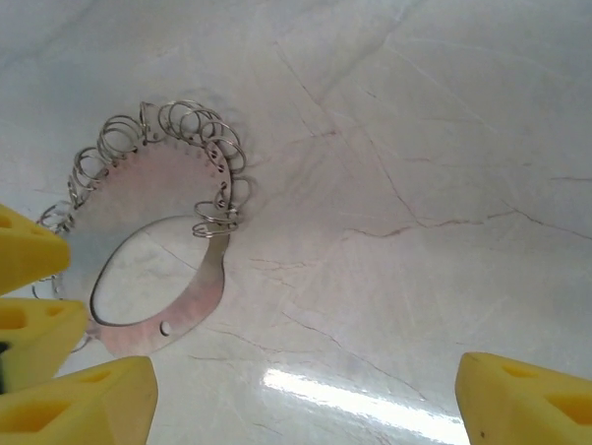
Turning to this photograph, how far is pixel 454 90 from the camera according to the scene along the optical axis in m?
0.154

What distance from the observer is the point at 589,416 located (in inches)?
2.73

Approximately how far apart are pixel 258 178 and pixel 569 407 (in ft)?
0.513

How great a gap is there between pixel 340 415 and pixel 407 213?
0.317ft

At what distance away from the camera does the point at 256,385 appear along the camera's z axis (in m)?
0.196

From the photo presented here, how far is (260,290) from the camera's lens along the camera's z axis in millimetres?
196

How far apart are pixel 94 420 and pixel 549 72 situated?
0.563 ft

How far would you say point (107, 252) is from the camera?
25.3 cm

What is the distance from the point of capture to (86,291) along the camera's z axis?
10.34 inches

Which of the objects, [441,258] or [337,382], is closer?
[441,258]

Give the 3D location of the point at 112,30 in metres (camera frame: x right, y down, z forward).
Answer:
(-0.120, -0.126, 0.254)

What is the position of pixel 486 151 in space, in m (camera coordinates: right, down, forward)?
(0.073, -0.027, 0.148)

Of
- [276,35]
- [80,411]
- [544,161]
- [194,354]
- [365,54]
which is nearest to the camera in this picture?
[80,411]

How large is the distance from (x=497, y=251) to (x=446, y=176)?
35 millimetres

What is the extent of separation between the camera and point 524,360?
140mm

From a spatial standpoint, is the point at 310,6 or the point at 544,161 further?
the point at 310,6

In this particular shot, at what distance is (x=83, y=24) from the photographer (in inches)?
10.59
